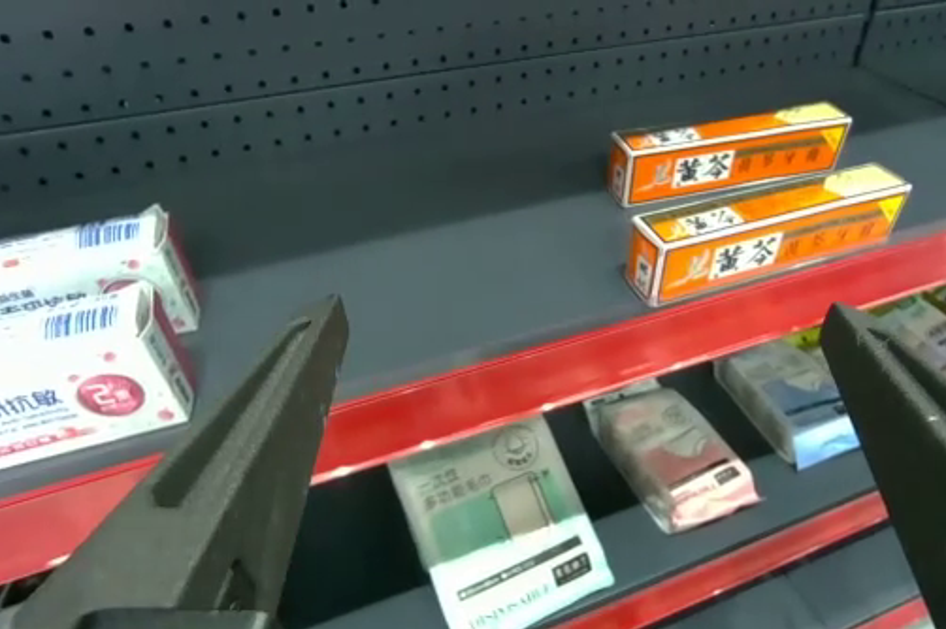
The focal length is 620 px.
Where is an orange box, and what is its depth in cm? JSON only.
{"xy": [713, 243], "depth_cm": 36.1}
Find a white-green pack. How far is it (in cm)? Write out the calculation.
Pixel: (511, 554)
Edge pixels: (423, 564), (578, 501)
Apparent size = √((578 − 423)² + (564 − 501)²) = 167 px
True size ≈ 17.0 cm
Distance = focal length × true size ÷ apparent size = 620 × 17.0 ÷ 167 = 63.1 cm
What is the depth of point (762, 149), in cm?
46.6
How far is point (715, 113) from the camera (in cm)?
57.7
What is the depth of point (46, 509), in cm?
29.3
